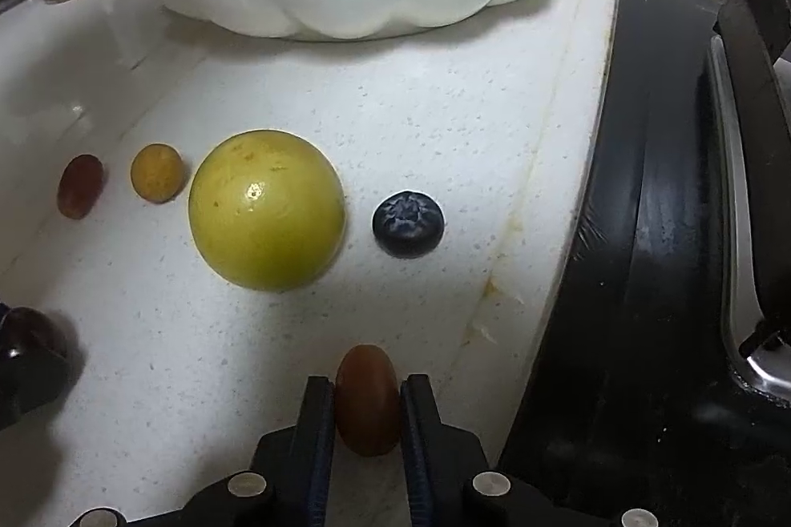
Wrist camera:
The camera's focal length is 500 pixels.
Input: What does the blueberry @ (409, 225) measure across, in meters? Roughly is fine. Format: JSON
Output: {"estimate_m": 0.02}
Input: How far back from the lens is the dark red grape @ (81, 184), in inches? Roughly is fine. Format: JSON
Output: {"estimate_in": 7}
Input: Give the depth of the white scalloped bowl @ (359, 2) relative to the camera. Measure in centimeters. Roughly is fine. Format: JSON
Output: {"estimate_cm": 18}
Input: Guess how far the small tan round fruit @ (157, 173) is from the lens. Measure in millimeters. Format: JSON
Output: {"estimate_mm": 176}
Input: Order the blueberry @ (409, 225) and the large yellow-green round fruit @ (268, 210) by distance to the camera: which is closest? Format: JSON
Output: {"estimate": "large yellow-green round fruit"}
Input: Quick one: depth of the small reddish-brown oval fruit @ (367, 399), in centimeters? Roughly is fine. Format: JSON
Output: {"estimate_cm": 11}
